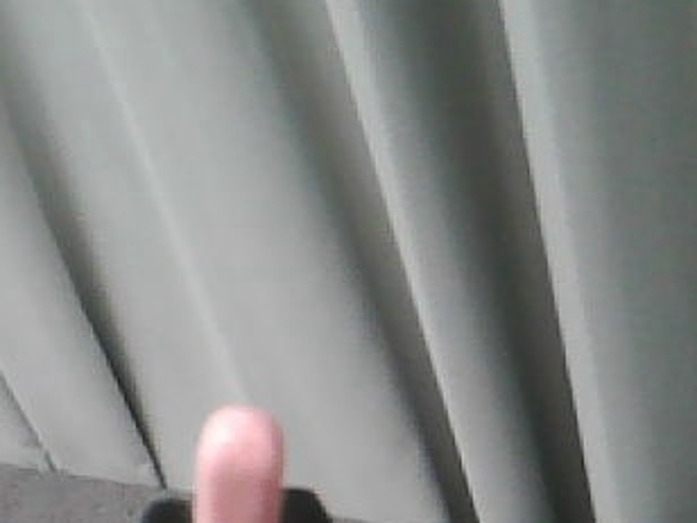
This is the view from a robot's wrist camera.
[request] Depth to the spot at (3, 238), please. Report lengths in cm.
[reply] 64.0 cm
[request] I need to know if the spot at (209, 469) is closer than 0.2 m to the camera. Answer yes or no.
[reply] yes
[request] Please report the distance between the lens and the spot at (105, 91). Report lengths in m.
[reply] 0.577 m
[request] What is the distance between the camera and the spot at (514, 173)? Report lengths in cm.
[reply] 52.7 cm
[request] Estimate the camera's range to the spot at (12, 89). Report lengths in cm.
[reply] 61.7 cm
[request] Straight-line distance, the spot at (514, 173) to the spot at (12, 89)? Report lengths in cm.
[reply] 28.6 cm
